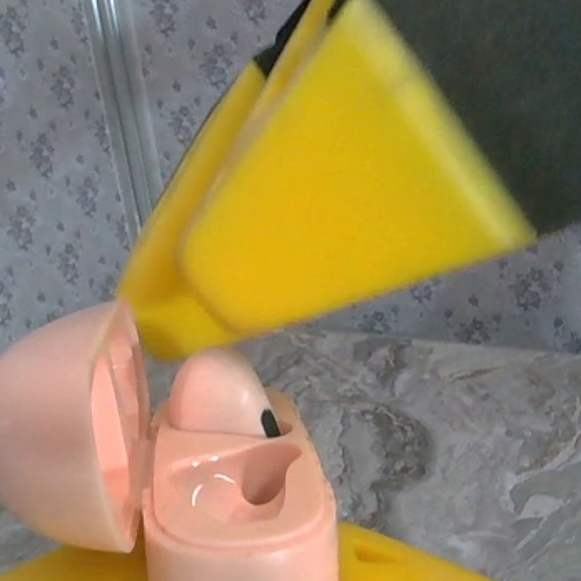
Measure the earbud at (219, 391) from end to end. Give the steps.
True size ≈ 1.3 cm
Endpoints: (172, 387), (267, 396)
Size in pixels = √((267 − 172)² + (396 − 387)²) = 95 px
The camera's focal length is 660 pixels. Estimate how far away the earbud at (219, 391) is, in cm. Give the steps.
Depth = focal length × true size ÷ size in pixels = 660 × 1.3 ÷ 95 = 9.0 cm
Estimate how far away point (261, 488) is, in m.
0.077
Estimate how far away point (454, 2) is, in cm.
7.4
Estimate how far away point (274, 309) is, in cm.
8.2
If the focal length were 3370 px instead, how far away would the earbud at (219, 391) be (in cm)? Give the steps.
Depth = focal length × true size ÷ size in pixels = 3370 × 1.3 ÷ 95 = 46.1 cm
